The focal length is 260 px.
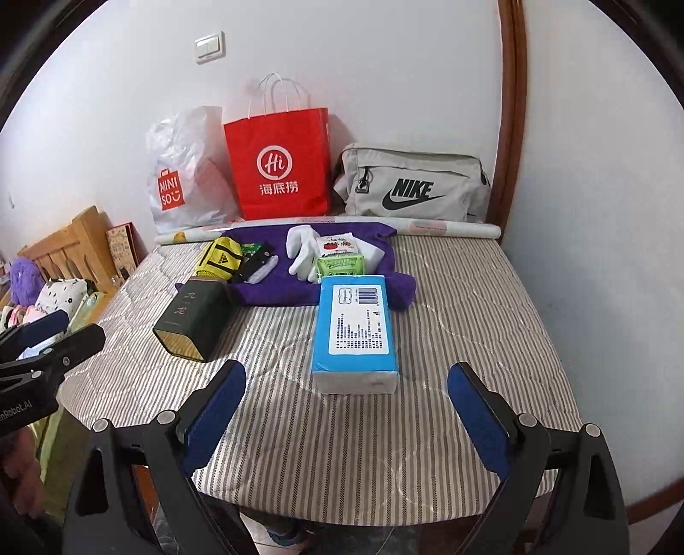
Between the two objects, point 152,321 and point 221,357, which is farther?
point 152,321

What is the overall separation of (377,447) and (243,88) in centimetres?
80.4

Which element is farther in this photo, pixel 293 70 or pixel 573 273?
pixel 293 70

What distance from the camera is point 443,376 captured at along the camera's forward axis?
1.010 ft

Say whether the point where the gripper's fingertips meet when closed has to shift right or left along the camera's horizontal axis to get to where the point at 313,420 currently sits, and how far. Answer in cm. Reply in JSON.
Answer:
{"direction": "left", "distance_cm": 4.1}

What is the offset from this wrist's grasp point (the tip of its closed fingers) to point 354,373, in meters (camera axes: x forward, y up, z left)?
(0.131, -0.049, -0.005)

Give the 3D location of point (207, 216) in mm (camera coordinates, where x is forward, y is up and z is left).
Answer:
(573, 185, 352)

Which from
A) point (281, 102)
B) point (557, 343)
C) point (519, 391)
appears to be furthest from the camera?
point (281, 102)

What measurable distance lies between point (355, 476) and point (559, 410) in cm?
28.5

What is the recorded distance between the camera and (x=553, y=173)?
0.424 m

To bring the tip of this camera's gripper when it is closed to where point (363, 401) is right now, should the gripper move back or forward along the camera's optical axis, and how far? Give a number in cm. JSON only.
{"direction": "forward", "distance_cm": 16.1}

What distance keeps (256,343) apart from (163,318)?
0.147 metres

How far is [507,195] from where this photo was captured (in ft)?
2.071

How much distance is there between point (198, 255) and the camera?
1.796 ft

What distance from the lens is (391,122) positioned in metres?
0.576

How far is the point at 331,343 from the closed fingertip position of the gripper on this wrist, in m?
0.156

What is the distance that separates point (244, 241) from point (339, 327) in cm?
37.1

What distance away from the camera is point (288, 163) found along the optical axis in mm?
541

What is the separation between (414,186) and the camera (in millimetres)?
536

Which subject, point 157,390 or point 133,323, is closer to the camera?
point 157,390

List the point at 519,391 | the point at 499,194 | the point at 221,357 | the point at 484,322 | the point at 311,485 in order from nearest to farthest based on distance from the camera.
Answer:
the point at 311,485, the point at 519,391, the point at 221,357, the point at 484,322, the point at 499,194

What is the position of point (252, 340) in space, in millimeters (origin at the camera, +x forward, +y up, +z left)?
(364, -74, 139)

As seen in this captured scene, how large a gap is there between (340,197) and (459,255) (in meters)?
0.334

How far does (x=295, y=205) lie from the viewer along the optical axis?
61.0 cm

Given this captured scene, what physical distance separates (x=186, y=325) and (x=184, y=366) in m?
0.073

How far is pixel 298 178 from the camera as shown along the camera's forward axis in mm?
565

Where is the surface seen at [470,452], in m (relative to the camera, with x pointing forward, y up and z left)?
(0.230, -0.182, -0.137)
